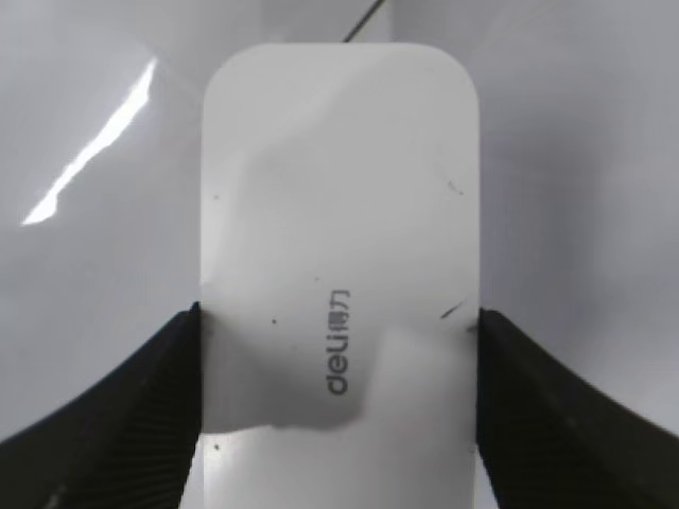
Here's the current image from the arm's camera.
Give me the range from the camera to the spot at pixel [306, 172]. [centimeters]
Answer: About 11.3 centimeters
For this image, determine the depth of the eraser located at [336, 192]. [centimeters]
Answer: About 11.2 centimeters
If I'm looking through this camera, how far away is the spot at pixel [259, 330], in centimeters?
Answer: About 11.2 centimeters
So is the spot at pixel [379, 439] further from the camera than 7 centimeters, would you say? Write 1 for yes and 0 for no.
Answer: 1
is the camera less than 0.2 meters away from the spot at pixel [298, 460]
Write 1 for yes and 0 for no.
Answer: 1
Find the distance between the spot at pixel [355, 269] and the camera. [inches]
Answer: About 4.4 inches
